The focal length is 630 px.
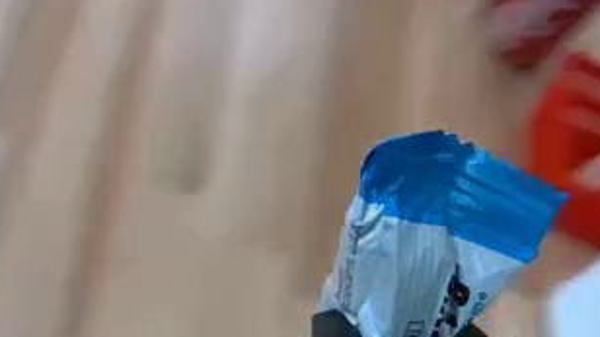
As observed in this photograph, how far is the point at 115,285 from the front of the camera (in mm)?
298

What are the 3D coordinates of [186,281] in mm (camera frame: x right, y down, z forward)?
(-56, 56, 311)

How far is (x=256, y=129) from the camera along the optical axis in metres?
0.37

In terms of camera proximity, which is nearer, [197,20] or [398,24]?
[197,20]

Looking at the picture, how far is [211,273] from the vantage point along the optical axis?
31.7 cm

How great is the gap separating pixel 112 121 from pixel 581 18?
0.31m

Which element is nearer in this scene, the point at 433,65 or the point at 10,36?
the point at 10,36

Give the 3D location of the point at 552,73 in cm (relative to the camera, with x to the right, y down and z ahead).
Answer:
(19.4, -7.3, 48.4)

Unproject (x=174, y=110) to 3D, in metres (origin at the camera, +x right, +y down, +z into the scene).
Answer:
(-0.068, -0.031, 0.355)

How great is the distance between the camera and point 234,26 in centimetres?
39.8

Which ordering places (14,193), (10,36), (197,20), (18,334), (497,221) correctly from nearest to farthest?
(497,221) → (18,334) → (14,193) → (10,36) → (197,20)

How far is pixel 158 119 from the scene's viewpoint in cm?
34.8

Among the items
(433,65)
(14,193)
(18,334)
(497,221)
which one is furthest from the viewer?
(433,65)

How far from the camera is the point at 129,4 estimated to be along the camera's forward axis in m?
0.38

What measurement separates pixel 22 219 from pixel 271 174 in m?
0.13

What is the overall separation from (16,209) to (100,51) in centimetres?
10.2

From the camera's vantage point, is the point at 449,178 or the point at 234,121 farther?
the point at 234,121

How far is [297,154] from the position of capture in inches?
14.53

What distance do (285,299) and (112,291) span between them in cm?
8.6

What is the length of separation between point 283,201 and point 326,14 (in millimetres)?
146

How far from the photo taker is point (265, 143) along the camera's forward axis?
1.198 feet

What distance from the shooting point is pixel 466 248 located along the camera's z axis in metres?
0.09

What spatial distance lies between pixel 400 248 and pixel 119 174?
25.6cm
